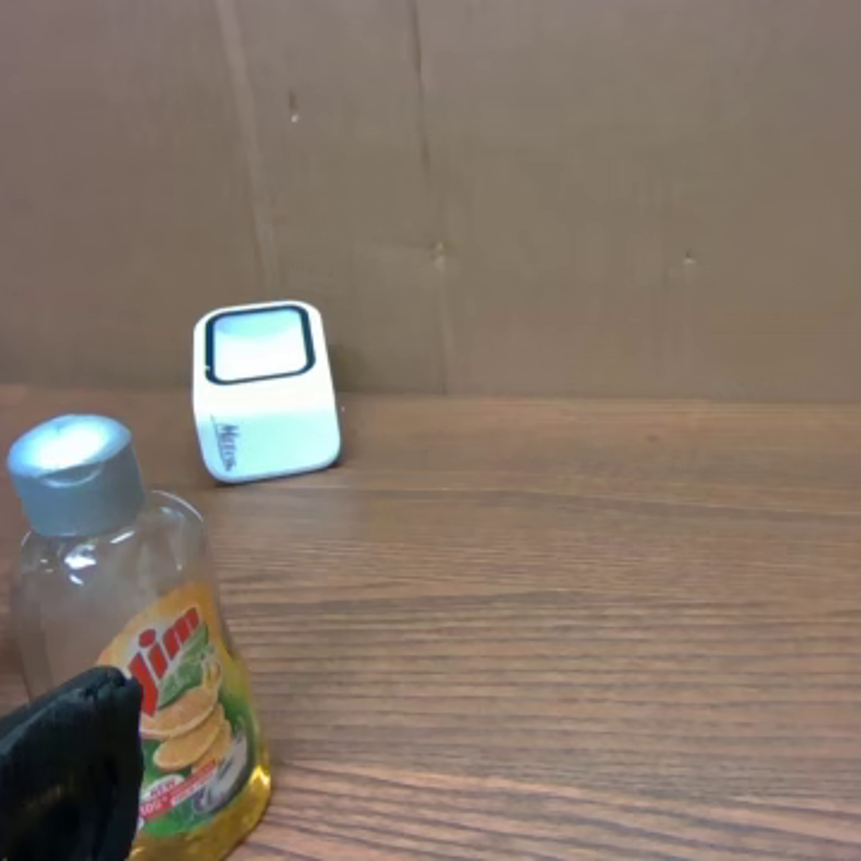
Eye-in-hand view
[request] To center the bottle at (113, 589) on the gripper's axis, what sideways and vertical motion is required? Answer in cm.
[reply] Left 12.9 centimeters / down 6.6 centimeters
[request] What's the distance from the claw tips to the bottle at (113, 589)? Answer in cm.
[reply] About 18.4 centimeters
